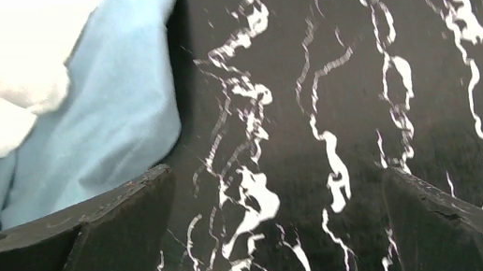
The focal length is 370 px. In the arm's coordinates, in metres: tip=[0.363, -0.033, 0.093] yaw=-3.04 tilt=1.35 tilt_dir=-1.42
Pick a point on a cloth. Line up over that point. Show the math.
Cloth: pixel (115, 125)
Where the gripper would land: (312, 224)
Gap right in the picture ≈ -0.135 m
Gap up in the picture ≈ 0.071 m
Picture right, in the arm's axes = (cos(yaw), sin(yaw)) = (cos(-3.04), sin(-3.04)) = (-0.995, -0.101)
Picture up, in the arm's axes = (-sin(yaw), cos(yaw)) = (0.101, -0.995)
Move = gap right · picture right + gap up · picture up = -0.135 · (-0.995, -0.101) + 0.071 · (0.101, -0.995) = (0.141, -0.057) m
Goal = tip + move = (0.363, -0.033) + (0.141, -0.057) = (0.504, -0.090) m
Distance to move = √(0.141² + (-0.057)²) = 0.152 m
Already lined up (within 0.02 m)? 0.152 ≥ 0.02, so no
